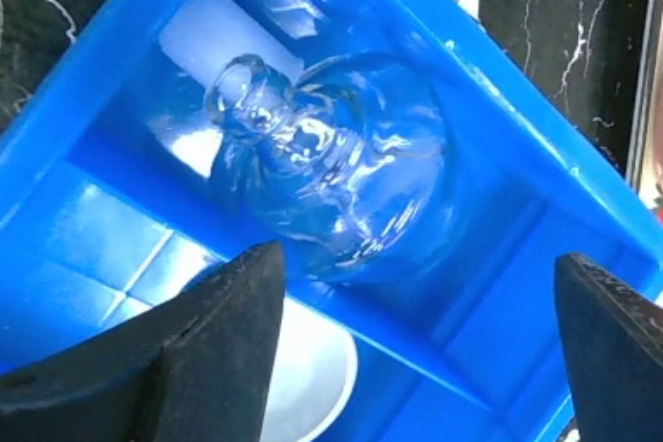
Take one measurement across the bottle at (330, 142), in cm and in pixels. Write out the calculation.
True size ≈ 7.1 cm
Opposite edges: (330, 61), (330, 280)
Size in the image = 280 - 61 = 219 px
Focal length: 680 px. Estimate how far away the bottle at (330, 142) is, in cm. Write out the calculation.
Depth = focal length · true size / size in the image = 680 · 7.1 / 219 = 22.0 cm
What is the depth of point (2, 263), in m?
0.215
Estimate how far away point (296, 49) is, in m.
0.237
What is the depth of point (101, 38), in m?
0.143
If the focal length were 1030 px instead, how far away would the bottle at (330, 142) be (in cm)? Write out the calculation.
Depth = focal length · true size / size in the image = 1030 · 7.1 / 219 = 33.4 cm
